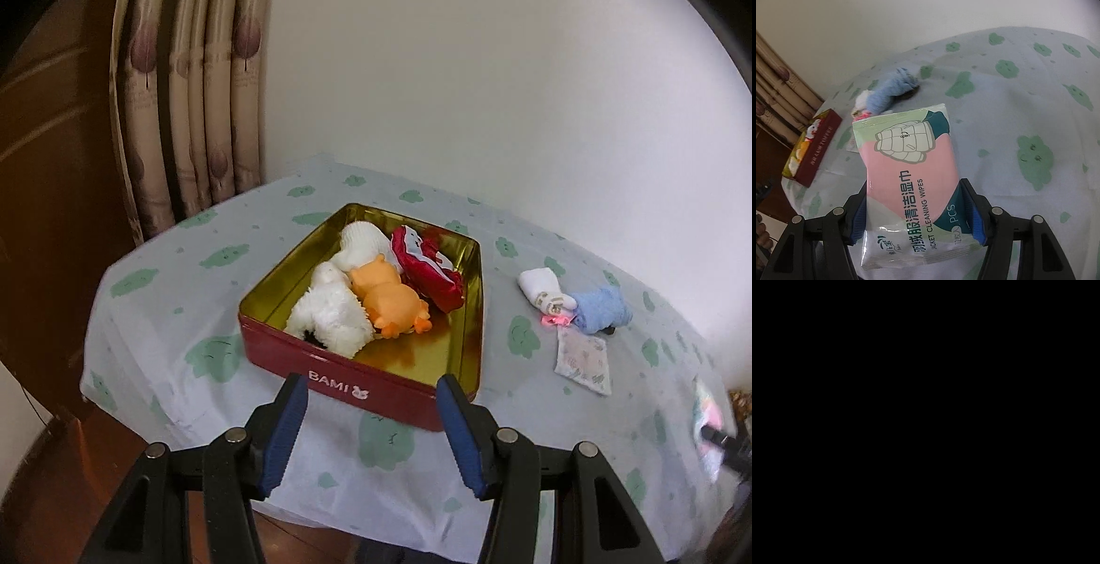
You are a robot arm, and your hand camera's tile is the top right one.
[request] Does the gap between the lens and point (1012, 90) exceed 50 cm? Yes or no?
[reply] No.
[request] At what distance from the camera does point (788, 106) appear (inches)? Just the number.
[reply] 26.7
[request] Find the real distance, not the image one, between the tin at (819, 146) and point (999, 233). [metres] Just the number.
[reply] 0.416
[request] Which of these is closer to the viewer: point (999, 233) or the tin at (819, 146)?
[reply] point (999, 233)
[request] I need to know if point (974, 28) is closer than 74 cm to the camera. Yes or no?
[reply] Yes.
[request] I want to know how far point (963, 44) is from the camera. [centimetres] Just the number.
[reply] 35.3
